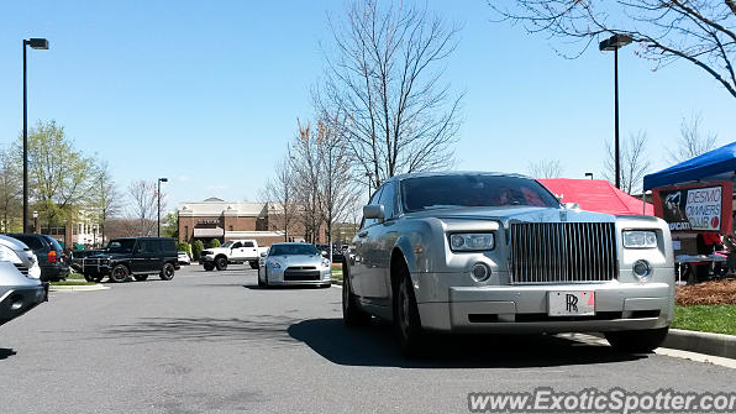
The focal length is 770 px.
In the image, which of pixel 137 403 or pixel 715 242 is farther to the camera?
pixel 715 242

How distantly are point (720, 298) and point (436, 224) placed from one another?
5016 millimetres

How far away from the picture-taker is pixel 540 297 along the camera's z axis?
20.3 feet

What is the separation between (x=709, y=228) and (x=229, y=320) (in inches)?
331

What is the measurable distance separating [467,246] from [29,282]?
4.35 metres

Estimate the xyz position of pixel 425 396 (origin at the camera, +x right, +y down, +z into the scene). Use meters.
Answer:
(0.40, 1.32, 5.34)

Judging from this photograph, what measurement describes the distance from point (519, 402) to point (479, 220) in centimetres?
181

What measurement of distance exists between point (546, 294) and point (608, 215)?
103cm

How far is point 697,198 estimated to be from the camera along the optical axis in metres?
13.9

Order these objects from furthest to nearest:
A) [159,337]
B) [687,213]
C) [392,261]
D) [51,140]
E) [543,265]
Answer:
[51,140] > [687,213] > [159,337] > [392,261] > [543,265]

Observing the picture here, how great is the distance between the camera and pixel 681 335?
7.45 metres

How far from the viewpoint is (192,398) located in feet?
17.9

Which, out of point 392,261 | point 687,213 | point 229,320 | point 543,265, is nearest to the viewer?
point 543,265

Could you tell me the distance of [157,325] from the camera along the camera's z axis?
10643 millimetres

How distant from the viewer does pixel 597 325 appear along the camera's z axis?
6367 mm

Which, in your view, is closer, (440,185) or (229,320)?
(440,185)

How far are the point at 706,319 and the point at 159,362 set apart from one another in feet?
18.4

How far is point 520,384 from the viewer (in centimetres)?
565

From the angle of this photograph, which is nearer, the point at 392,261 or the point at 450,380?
the point at 450,380

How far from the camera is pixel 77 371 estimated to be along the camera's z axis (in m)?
6.76

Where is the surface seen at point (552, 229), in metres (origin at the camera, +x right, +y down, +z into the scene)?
(1.55, 0.19, 6.42)

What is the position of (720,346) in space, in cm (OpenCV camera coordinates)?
(318, 126, 688)

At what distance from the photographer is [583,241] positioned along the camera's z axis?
643 cm
